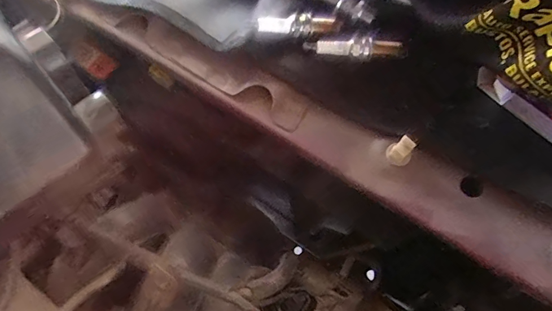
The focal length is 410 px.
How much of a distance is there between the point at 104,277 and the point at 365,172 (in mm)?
205

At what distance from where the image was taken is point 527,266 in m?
0.271

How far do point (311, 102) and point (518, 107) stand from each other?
0.151 metres

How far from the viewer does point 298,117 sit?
0.315 meters

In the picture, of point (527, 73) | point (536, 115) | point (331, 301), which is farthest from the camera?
point (331, 301)

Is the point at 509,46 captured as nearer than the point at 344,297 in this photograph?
Yes

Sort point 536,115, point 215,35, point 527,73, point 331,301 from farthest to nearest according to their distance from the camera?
point 331,301
point 215,35
point 536,115
point 527,73

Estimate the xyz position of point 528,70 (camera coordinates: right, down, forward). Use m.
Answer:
(0.153, -0.051, 0.250)

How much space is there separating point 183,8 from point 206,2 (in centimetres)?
2.0

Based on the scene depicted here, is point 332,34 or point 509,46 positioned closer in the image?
point 509,46

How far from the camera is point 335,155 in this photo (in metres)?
0.306

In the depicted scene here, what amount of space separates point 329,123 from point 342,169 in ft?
0.119

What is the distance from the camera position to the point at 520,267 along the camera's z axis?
0.272m

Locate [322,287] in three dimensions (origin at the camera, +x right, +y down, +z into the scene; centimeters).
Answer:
(4.5, 12.7, 39.9)

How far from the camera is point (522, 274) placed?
27.1cm

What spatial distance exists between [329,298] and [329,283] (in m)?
0.015

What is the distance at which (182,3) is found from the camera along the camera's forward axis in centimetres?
34.7

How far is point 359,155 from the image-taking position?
0.305m

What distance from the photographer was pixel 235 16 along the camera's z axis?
1.137ft

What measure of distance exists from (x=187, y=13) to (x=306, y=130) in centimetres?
13.9

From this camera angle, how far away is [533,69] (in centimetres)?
24.6

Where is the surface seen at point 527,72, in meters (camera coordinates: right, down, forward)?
(0.153, -0.050, 0.252)

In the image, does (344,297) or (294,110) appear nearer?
(294,110)
